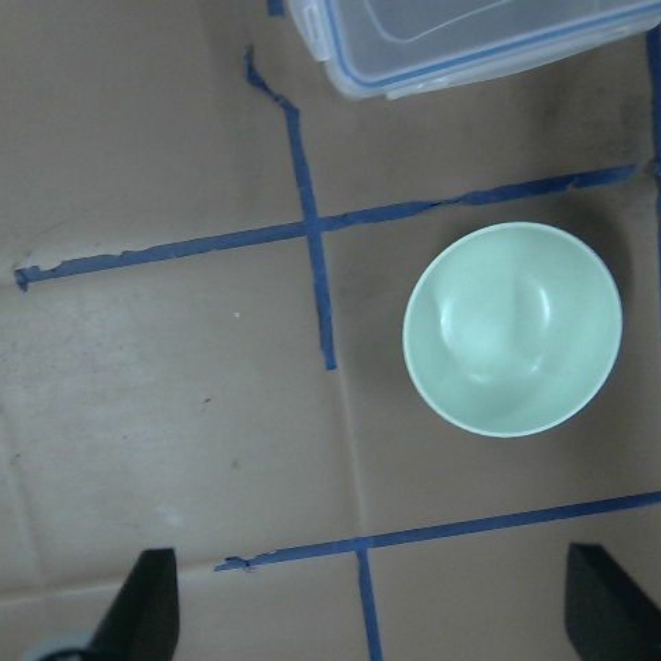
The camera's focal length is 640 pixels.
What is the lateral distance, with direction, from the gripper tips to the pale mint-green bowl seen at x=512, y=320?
From here, 12 centimeters right.
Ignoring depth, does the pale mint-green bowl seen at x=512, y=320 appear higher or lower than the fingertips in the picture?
The pale mint-green bowl seen at x=512, y=320 is higher in the picture.
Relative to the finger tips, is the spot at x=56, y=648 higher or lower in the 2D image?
The spot at x=56, y=648 is lower in the 2D image.
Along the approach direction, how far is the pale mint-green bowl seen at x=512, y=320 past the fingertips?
29 centimeters or so.
